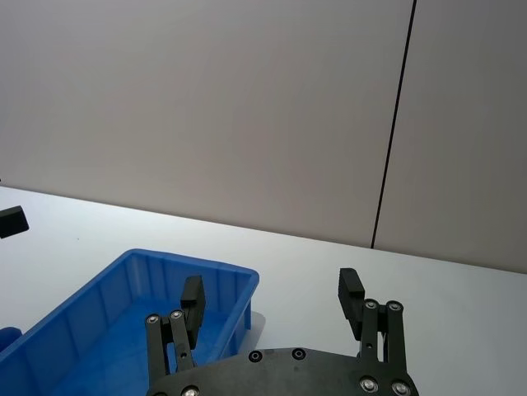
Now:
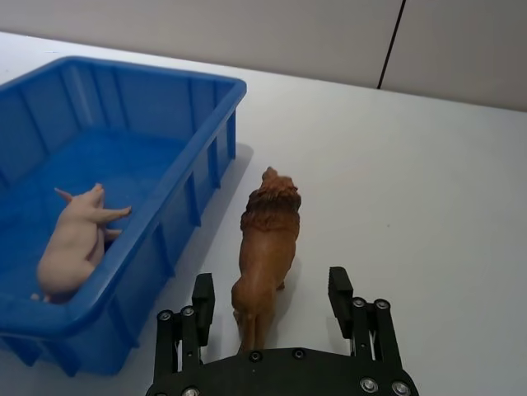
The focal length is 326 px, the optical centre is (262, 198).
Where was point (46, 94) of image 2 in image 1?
[114, 282]
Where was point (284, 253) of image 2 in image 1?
out of view
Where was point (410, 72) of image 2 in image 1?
[396, 236]
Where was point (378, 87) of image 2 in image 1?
[371, 246]
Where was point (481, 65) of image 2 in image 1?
[452, 232]
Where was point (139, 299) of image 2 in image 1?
out of view
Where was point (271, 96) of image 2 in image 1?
[281, 260]
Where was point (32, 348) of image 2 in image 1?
out of view
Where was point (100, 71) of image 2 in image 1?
[153, 260]
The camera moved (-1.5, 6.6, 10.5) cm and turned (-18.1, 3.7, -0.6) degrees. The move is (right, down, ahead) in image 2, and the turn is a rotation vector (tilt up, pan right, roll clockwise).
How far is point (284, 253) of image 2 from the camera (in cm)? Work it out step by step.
In image 1: out of view, so can't triangulate
Estimated depth ≈ 17.2 cm
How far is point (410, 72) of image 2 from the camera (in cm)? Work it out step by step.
In image 1: (396, 236)
Lens distortion: small
Corrected for the turn = (396, 236) rotated by (18.1, -3.7, 0.6) degrees = (374, 134)
Disparity in y = 134 - 72 = 62 px
Pixels from centre = 134 - 198 = -64 px
Depth = (focal length · move down - pixels from centre · move ahead) / disparity = (326 · 6.6 - (-64) · 10.5) / 62 = (2151.6 - (-672)) / 62 = 2823.6 / 62 = 45.5 cm
